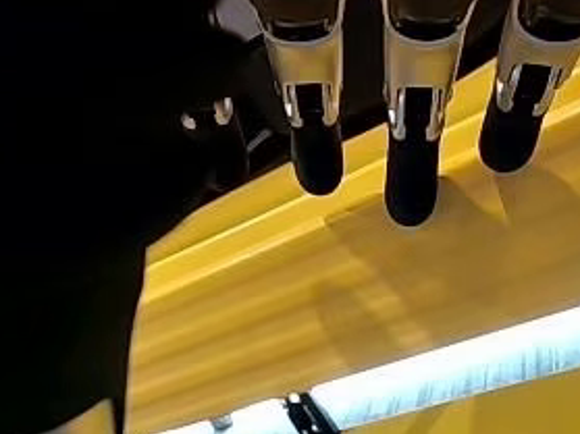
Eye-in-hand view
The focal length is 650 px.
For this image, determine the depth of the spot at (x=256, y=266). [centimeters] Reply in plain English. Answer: The distance from the camera to the spot at (x=256, y=266) is 19.5 cm.
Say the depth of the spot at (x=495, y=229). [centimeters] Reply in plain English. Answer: The range from the camera to the spot at (x=495, y=229) is 16.5 cm.
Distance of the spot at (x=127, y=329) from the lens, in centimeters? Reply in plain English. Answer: Along the camera's viewing axis, the spot at (x=127, y=329) is 7.4 cm out.
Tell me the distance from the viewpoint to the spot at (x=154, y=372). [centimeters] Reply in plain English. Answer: The spot at (x=154, y=372) sits 23.1 cm from the camera.
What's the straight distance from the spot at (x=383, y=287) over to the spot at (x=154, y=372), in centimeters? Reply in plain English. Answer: The Euclidean distance from the spot at (x=383, y=287) to the spot at (x=154, y=372) measures 9.4 cm.
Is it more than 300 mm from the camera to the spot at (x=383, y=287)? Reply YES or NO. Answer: NO
